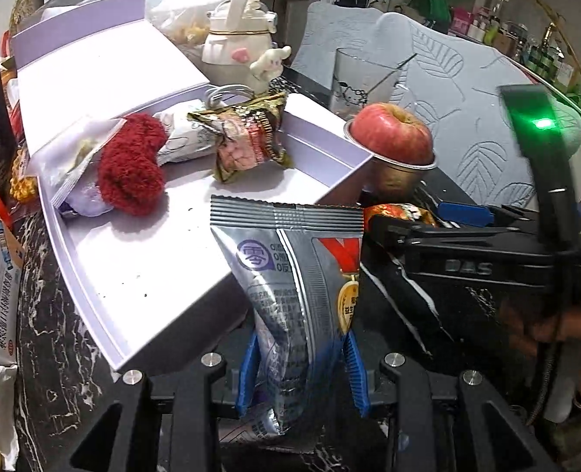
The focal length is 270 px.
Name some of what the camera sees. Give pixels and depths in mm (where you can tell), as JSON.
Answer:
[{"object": "silver packet", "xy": [297, 289], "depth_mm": 84}, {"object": "clear bag", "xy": [73, 155]}, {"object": "box", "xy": [136, 289], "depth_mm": 159}, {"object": "gold packet", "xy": [245, 142], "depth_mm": 198}]

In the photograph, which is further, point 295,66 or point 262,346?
point 295,66

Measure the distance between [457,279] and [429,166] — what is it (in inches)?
5.23

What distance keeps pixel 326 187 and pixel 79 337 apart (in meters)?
0.24

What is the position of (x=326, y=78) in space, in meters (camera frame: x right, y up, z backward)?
(0.107, 0.489, -0.716)

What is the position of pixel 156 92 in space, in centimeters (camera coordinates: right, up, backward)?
(-14.9, 15.7, -23.5)

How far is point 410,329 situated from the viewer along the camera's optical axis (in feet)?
0.55

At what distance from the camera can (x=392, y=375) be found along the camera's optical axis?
70 mm

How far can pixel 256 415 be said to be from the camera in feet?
0.29

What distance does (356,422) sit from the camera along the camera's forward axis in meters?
0.12

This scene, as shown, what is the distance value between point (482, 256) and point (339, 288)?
7.1 centimetres

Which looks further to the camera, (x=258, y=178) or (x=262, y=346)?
(x=258, y=178)

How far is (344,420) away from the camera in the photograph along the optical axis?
12.5cm

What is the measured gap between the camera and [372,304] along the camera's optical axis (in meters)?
0.18

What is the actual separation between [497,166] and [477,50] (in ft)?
0.80

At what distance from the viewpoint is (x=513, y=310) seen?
0.12 meters

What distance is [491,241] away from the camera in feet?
0.33

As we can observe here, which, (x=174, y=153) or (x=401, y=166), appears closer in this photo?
(x=401, y=166)
